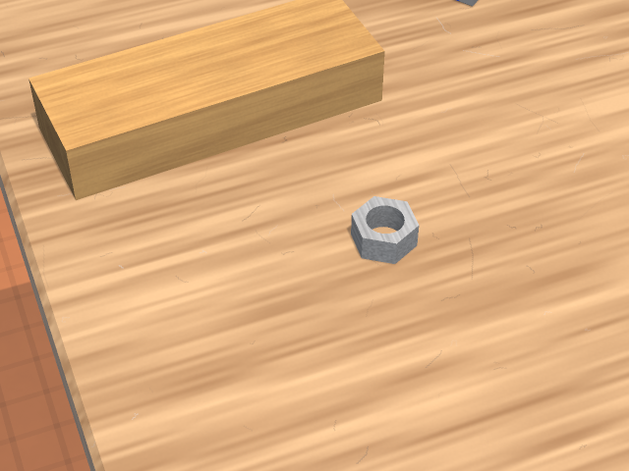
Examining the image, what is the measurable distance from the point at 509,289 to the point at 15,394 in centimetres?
121.2

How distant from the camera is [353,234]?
34.3 cm

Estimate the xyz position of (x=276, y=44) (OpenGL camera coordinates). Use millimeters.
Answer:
(-11, 57, -372)

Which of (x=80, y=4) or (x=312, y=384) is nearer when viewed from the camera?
(x=312, y=384)

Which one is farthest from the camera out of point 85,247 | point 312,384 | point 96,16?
point 96,16

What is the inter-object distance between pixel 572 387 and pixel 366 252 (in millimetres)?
66

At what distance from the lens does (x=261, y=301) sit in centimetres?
33.0

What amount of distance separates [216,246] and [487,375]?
0.082m

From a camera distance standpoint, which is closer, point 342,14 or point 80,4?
point 342,14

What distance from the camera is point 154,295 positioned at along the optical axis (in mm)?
331

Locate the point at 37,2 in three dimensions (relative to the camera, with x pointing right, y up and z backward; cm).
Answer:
(-9.2, 7.8, -41.7)

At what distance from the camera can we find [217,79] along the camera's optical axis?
361 mm

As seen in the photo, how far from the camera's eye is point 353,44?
0.372m

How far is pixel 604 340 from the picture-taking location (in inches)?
12.66

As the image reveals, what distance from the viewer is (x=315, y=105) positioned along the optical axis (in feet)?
1.222

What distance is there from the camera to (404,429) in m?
0.303

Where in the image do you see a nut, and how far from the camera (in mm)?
(387, 218), 346 mm

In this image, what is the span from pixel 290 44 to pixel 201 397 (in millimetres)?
117
